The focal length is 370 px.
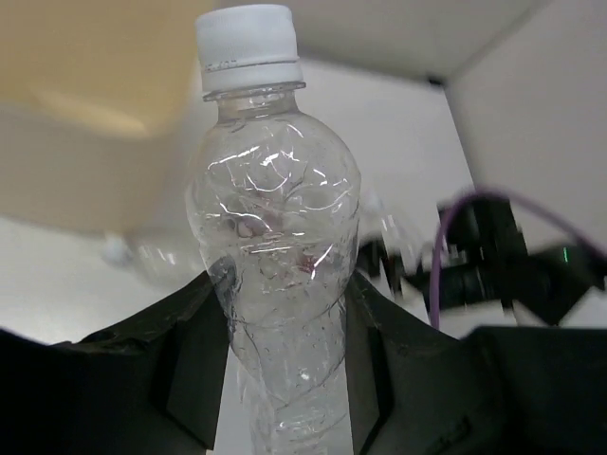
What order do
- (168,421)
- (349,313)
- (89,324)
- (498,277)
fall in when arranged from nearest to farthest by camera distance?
1. (168,421)
2. (349,313)
3. (498,277)
4. (89,324)

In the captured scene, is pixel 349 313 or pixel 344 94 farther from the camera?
pixel 344 94

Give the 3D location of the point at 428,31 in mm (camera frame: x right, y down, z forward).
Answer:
(244, -391, 723)

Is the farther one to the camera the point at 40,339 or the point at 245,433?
the point at 245,433

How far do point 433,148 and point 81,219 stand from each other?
0.664 metres

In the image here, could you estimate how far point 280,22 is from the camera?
10.7 cm

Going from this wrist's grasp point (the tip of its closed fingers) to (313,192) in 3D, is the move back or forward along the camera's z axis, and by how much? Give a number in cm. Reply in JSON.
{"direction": "back", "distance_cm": 3.0}

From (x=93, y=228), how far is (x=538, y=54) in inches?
31.95

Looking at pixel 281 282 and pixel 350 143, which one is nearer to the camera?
pixel 281 282

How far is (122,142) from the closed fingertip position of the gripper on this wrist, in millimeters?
153

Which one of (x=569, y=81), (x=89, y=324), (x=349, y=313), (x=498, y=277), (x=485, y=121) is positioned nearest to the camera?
(x=349, y=313)

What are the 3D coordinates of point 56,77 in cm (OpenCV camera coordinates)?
(-28.4, -17.7, 42.4)

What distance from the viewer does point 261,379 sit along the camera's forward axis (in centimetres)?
13.7

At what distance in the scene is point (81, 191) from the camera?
30.8 cm

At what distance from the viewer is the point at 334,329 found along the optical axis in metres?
0.137

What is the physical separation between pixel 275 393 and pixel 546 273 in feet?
0.941

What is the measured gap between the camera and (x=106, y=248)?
441 millimetres

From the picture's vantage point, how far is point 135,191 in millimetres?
324

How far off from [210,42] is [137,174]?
0.210 m

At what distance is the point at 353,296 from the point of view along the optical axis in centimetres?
10.9

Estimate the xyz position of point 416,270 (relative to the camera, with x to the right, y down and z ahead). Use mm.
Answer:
(128, 45, 422)

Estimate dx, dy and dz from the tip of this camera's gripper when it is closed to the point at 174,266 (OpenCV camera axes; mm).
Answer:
(-156, 29, 321)

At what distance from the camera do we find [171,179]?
19.78 inches

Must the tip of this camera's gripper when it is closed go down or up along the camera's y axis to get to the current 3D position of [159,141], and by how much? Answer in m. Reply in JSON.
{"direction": "up", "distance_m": 0.077}

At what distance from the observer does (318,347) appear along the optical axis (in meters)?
0.136

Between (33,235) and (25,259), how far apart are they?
0.028 m

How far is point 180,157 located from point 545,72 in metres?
0.675
